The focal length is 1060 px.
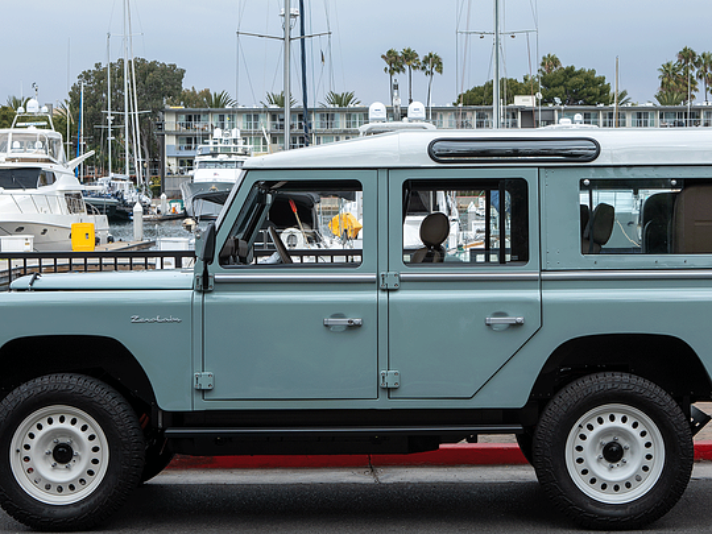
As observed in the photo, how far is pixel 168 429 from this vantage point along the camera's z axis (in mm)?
6182

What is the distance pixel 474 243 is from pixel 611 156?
3.02ft

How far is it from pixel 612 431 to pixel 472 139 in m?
1.85

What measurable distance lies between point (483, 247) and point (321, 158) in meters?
1.06

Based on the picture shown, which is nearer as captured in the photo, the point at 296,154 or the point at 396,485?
the point at 296,154

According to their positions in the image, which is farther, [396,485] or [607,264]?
[396,485]

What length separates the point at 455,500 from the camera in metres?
6.89

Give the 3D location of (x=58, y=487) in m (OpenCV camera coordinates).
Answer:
(-1.71, 1.27, 6.20)

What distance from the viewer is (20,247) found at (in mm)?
29077

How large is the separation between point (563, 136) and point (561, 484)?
198 centimetres

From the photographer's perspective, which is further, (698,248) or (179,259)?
(179,259)

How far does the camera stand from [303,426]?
6140 millimetres

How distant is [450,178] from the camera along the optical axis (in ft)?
19.8

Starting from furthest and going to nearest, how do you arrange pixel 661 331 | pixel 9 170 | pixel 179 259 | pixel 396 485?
1. pixel 9 170
2. pixel 179 259
3. pixel 396 485
4. pixel 661 331

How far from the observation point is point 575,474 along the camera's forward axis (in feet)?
19.8

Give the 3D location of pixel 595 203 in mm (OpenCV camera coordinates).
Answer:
(1372, -363, 6012)

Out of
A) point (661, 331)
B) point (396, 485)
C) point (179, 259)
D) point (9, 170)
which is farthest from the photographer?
point (9, 170)

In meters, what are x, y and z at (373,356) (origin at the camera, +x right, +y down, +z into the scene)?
(0.10, 0.51, 6.03)

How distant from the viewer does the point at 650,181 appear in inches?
235

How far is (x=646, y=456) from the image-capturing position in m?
6.01

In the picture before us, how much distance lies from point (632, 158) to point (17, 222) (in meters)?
28.0

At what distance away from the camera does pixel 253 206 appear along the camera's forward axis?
6.12 meters

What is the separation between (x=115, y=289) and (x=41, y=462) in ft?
3.55
